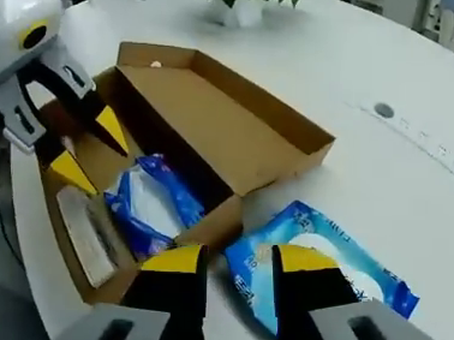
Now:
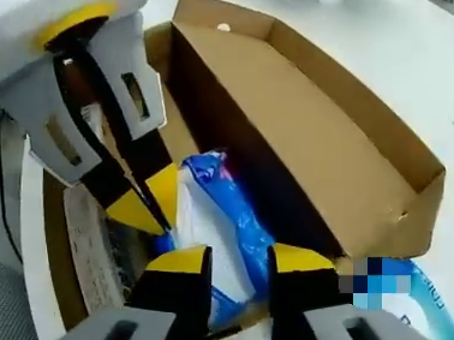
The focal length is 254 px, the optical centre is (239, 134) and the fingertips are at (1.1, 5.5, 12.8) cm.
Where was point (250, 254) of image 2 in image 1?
[183, 209]
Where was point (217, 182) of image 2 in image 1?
[161, 172]
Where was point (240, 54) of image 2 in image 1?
[170, 83]
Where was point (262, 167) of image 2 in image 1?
[183, 153]
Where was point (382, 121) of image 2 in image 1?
[279, 113]
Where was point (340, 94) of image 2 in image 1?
[248, 100]
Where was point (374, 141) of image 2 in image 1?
[273, 127]
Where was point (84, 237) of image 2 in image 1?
[76, 222]
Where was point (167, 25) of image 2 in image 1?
[112, 69]
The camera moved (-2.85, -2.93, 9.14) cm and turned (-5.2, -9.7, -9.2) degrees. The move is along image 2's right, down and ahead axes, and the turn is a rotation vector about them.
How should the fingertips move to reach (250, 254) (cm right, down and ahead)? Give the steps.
Same point in image 1: (183, 209)
Lens distortion: large, but it mostly cancels out here
Corrected for the turn = (183, 209) rotated by (5.2, 9.7, 9.2) degrees = (219, 177)
Disparity in y = 177 - 254 = -77 px
Pixels from centre = 177 - 134 = 43 px
Depth = (focal length * move down - pixels from centre * move ahead) / disparity = (254 * (-2.93) - 43 * 9.14) / (-77) = (-744.22 - 393.02) / (-77) = -1137.24 / (-77) = 14.8 cm
Right of the camera: about 0.7 cm
Down from the camera: about 7.6 cm
From the fingertips = (right, down, depth) - fingertips = (0.7, 7.6, 14.8) - (1.1, 5.5, 12.8) = (-0.4, 2.1, 2.0) cm
Between the fingers? no
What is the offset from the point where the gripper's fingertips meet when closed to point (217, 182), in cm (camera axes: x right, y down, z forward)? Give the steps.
Same point in image 1: (161, 172)
Lens distortion: small
Corrected for the turn = (161, 172) rotated by (5.2, 9.7, 9.2) degrees = (203, 139)
Disparity in y = 139 - 182 = -43 px
Pixels from centre = 139 - 134 = 5 px
Depth = (focal length * move down - pixels from centre * move ahead) / disparity = (254 * (-2.93) - 5 * 9.14) / (-43) = (-744.22 - 45.7) / (-43) = -789.92 / (-43) = 18.4 cm
Right of the camera = (x - centre x) * depth / focal length = (217 - 239) * 18.4 / 254 = -1.6 cm
Down from the camera = (y - centre y) * depth / focal length = (182 - 134) * 18.4 / 254 = 3.5 cm
From the fingertips = (right, down, depth) - fingertips = (-1.6, 3.5, 18.4) - (1.1, 5.5, 12.8) = (-2.7, -2.0, 5.6) cm
Between the fingers? no
